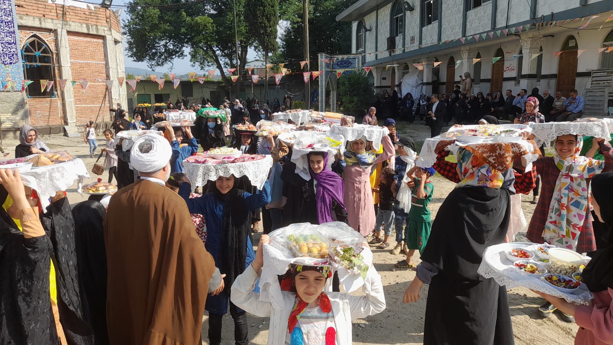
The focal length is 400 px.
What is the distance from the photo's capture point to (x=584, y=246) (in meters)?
3.92

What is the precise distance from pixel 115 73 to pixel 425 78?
16.8m

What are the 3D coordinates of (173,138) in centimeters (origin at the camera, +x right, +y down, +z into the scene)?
(-196, -50, 588)

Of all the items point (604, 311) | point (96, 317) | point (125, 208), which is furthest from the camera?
point (96, 317)

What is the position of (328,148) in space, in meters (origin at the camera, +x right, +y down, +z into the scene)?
(0.24, -0.26, 4.42)

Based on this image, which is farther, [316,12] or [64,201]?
[316,12]

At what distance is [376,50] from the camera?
27078mm

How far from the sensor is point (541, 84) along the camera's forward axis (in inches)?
561

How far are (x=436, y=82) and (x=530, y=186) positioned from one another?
19.6m

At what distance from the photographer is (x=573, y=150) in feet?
13.2

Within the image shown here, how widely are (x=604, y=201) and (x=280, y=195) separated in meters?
3.59

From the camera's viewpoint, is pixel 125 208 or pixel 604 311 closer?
pixel 604 311

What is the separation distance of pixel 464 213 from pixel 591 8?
461 inches

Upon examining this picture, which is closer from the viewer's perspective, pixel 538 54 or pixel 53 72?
pixel 538 54

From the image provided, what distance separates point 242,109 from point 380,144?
1499 cm

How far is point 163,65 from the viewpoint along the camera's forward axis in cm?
3794

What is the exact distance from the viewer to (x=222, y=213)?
11.0 ft

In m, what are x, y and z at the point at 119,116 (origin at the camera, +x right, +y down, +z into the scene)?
(-5.97, -1.79, 12.78)

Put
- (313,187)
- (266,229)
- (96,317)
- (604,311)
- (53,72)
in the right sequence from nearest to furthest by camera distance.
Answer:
(604,311) < (96,317) < (313,187) < (266,229) < (53,72)

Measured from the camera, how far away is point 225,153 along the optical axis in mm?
3783

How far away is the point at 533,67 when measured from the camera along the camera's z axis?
14352 mm

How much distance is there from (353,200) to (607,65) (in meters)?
11.5

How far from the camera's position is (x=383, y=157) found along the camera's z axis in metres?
5.88
